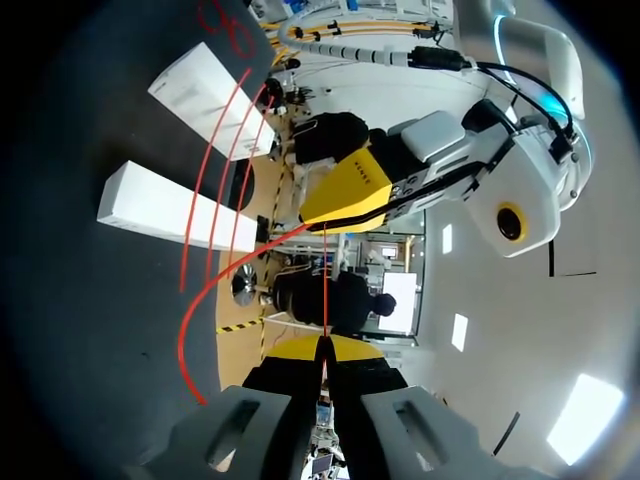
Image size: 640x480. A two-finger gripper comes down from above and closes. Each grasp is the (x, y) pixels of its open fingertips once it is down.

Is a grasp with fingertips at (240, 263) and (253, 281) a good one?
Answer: No

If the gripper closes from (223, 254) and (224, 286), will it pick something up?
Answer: Yes

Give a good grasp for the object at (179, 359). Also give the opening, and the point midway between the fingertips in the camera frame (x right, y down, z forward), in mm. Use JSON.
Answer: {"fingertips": [[172, 307], [190, 319]], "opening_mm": 51, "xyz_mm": [-256, 124, 298]}

